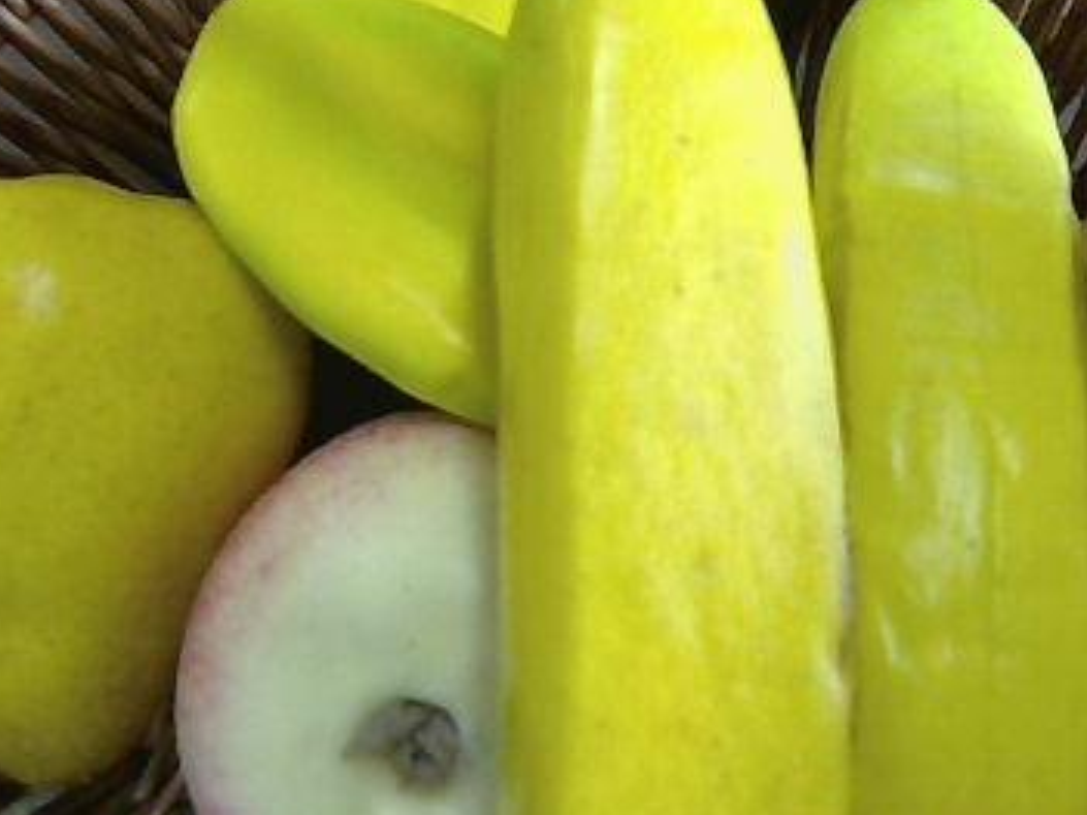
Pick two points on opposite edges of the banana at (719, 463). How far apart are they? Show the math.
True size: about 3.6 cm
Edges: (502, 456), (839, 468)
Apparent size = sqrt((839 - 502)^2 + (468 - 456)^2) = 337 px
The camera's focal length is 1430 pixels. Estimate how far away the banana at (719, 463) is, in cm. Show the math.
Depth = focal length * true size / apparent size = 1430 * 3.6 / 337 = 15.3 cm
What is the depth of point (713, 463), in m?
0.15
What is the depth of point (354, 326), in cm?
18.8
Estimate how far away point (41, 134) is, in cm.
24.3
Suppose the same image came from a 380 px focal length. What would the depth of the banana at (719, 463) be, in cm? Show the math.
Depth = focal length * true size / apparent size = 380 * 3.6 / 337 = 4.1 cm
